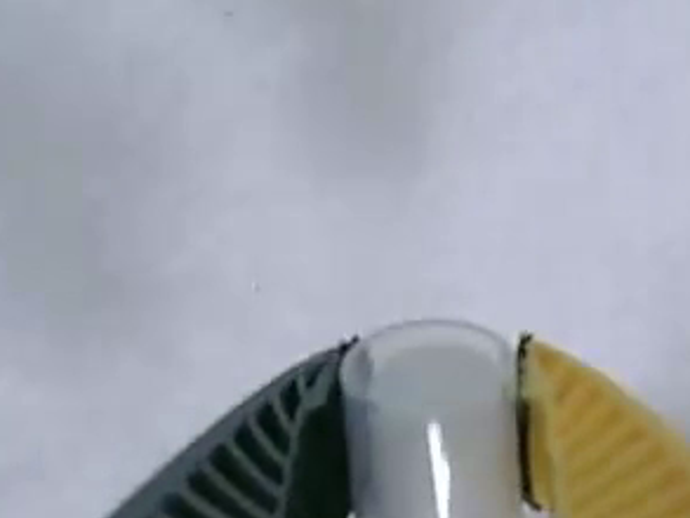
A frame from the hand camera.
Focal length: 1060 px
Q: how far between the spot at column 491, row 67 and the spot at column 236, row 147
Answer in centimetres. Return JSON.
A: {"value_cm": 4.5}
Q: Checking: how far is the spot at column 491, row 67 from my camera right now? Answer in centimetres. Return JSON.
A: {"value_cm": 17.7}
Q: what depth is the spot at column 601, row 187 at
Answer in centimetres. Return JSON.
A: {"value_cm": 18.7}
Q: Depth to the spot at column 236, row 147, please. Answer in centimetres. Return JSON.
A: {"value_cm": 17.7}
